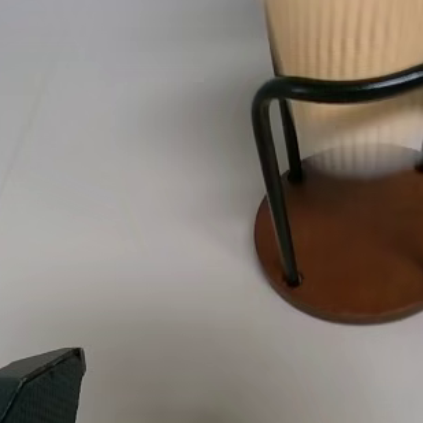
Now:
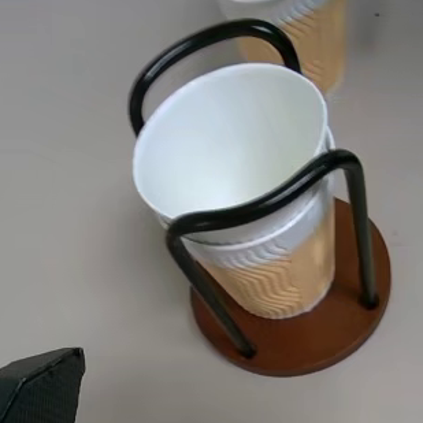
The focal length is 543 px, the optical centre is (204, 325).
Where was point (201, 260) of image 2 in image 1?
[279, 151]
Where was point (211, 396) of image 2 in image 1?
[240, 311]
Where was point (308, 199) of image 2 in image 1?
[416, 109]
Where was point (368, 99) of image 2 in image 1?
out of view
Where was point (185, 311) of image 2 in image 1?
[246, 223]
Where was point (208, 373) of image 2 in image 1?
[246, 288]
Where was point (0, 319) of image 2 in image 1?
[68, 176]
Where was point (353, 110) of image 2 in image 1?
out of view
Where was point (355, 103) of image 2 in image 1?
out of view
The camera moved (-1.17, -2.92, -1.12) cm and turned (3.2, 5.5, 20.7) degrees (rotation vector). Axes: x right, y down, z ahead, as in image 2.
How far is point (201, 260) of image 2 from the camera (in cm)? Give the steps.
Match in image 1: (279, 151)
Lens distortion: small
With the camera's turn undone = (279, 151) rotated by (-3.2, -5.5, -20.7) degrees = (167, 178)
Parallax in y = 178 - 260 = -82 px
Pixels from centre = 178 - 325 = -147 px
Depth = (focal length * move down - pixels from centre * move ahead) / parallax = (543 * (-2.92) - (-147) * (-1.12)) / (-82) = (-1585.56 - 164.64) / (-82) = -1750.2 / (-82) = 21.3 cm
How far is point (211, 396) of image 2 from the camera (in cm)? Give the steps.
Match in image 1: (240, 311)
Lens distortion: small
With the camera's turn undone = (240, 311) rotated by (-3.2, -5.5, -20.7) degrees = (187, 338)
Parallax in y = 338 - 396 = -58 px
Pixels from centre = 338 - 325 = 13 px
Depth = (focal length * move down - pixels from centre * move ahead) / parallax = (543 * (-2.92) - 13 * (-1.12)) / (-58) = (-1585.56 - (-14.56)) / (-58) = -1571 / (-58) = 27.1 cm
